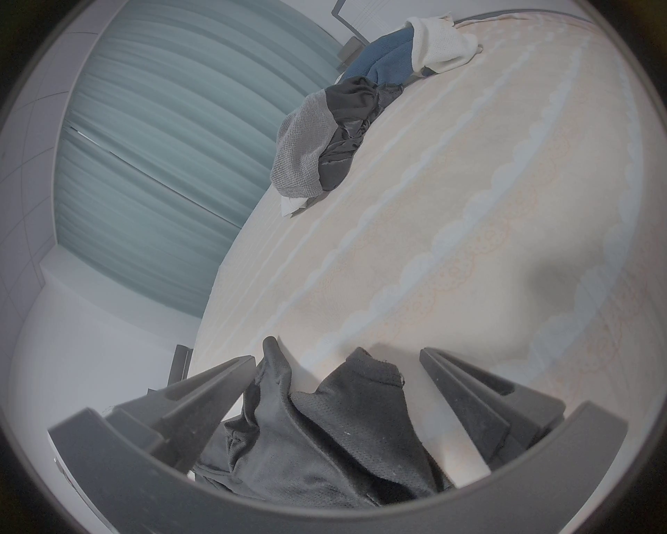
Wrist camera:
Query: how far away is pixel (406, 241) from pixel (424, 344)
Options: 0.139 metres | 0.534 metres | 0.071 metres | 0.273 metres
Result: 0.071 metres
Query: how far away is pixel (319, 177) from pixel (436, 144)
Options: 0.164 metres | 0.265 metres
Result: 0.164 metres
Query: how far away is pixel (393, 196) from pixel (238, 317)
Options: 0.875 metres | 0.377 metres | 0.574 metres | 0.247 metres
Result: 0.377 metres
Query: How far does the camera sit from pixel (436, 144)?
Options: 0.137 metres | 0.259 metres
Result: 0.137 metres
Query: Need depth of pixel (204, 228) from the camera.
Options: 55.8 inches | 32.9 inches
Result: 55.8 inches
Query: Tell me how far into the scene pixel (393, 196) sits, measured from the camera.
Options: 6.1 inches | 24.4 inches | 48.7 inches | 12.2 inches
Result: 6.1 inches
